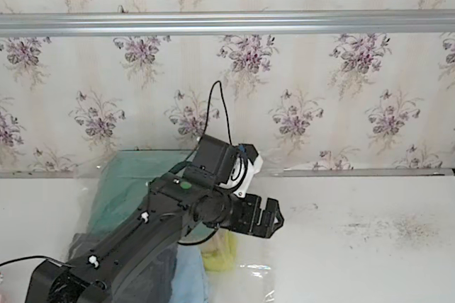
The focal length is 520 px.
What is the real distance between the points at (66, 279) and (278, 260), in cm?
55.1
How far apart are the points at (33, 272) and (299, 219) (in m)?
0.713
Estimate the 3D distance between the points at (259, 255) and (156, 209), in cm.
44.7
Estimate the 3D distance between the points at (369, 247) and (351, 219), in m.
0.077
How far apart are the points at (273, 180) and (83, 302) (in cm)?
70.7
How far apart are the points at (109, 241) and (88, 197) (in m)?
0.553
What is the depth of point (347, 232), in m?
1.125
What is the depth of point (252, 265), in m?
1.007
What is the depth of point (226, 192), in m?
0.811
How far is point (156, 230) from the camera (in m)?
0.634
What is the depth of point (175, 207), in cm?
67.8
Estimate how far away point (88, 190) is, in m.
1.137
